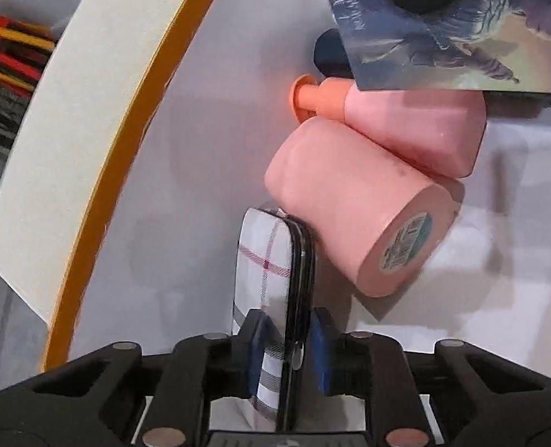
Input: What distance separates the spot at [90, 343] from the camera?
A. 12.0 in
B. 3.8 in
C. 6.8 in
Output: C.
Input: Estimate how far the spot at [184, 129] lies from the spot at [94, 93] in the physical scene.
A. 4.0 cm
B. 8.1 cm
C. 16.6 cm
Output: C.
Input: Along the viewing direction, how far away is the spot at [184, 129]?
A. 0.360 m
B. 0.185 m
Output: B.
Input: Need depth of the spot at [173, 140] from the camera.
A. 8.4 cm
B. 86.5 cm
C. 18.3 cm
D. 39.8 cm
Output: C.
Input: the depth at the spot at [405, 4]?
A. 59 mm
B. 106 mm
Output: B.
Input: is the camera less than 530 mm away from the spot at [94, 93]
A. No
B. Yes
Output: B.
